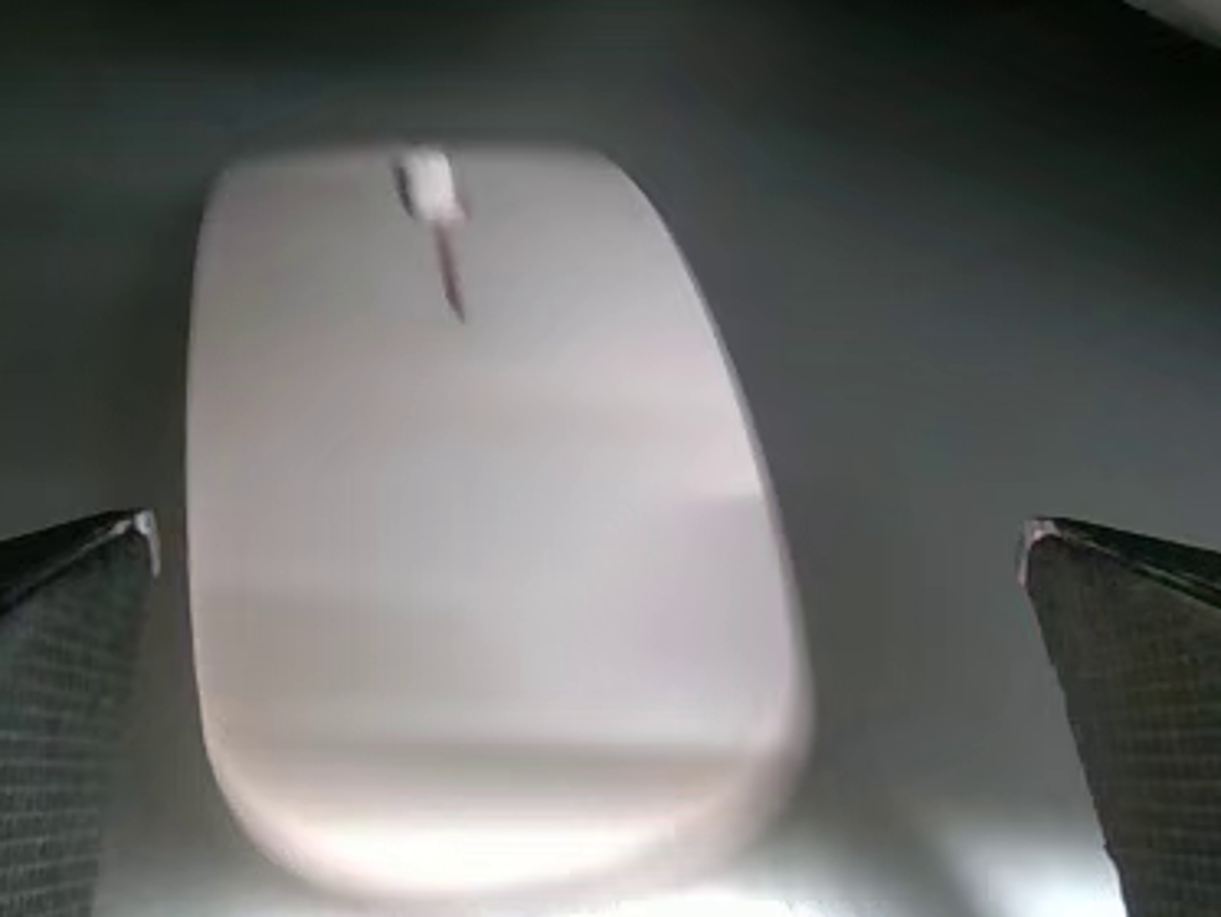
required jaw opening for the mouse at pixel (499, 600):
54 mm
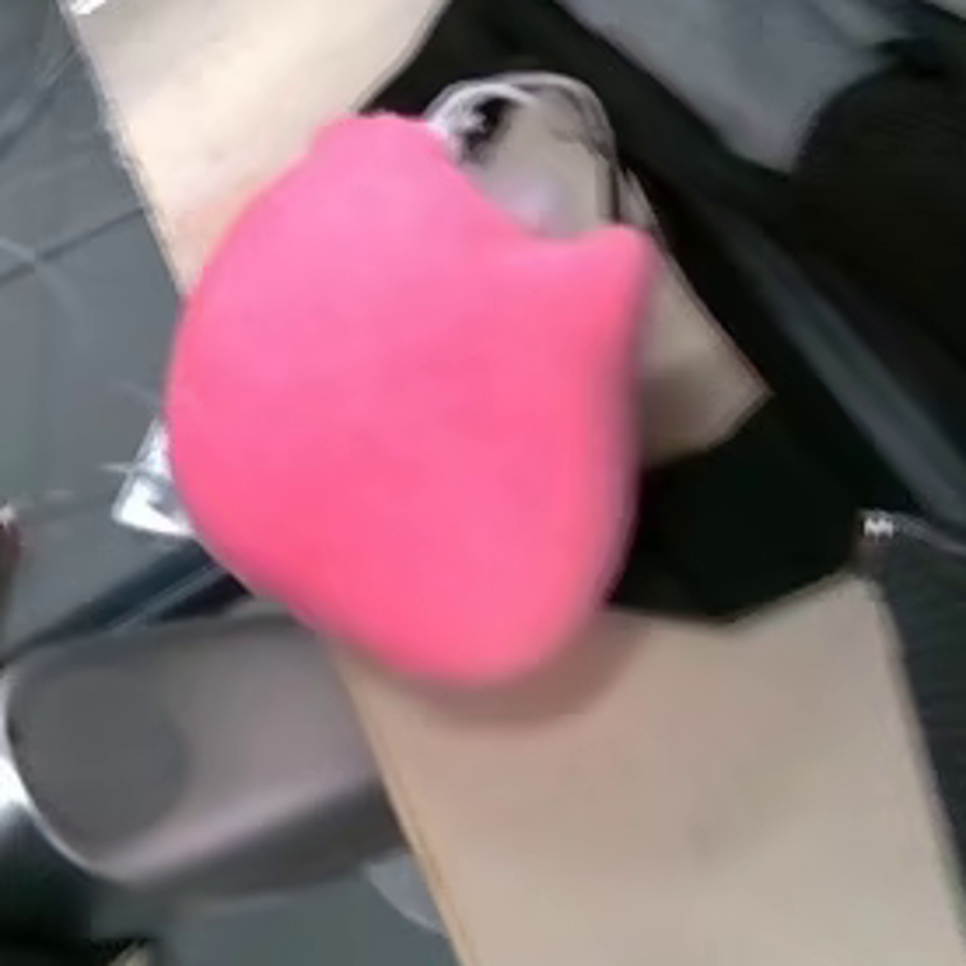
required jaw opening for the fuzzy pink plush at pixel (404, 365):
82 mm
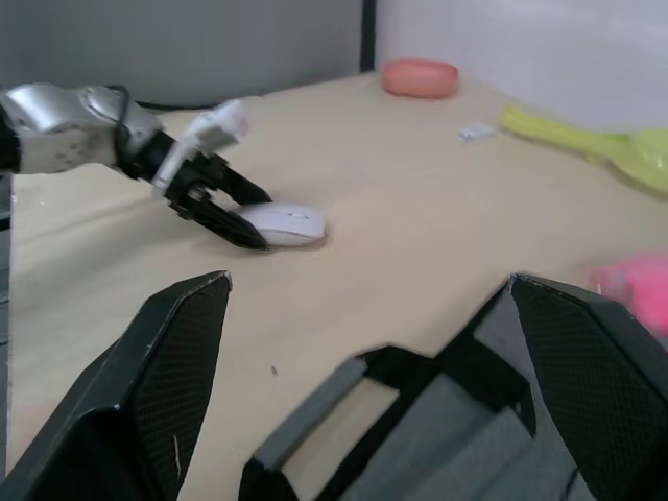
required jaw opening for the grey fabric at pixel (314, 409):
16 mm
